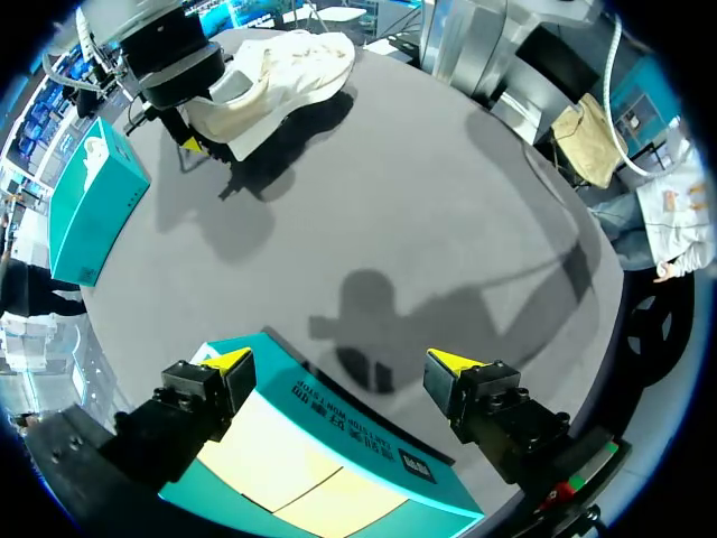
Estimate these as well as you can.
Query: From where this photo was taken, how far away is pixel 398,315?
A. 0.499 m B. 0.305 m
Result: B. 0.305 m
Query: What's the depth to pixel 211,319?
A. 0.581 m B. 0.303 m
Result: B. 0.303 m
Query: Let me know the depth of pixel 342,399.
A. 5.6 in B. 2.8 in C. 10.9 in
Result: C. 10.9 in
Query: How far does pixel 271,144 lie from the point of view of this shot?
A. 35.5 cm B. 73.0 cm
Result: A. 35.5 cm
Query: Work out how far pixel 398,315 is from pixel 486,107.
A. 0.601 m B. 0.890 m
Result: B. 0.890 m
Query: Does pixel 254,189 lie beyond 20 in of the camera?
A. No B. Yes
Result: A. No
